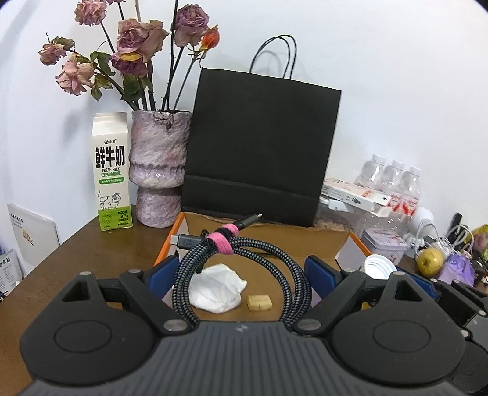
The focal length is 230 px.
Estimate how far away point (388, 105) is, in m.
0.427
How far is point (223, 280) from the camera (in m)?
0.329
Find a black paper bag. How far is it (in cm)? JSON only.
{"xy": [260, 142], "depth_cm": 38.6}
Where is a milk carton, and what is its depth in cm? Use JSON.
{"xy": [110, 134], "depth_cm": 35.4}
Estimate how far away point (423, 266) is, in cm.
39.2
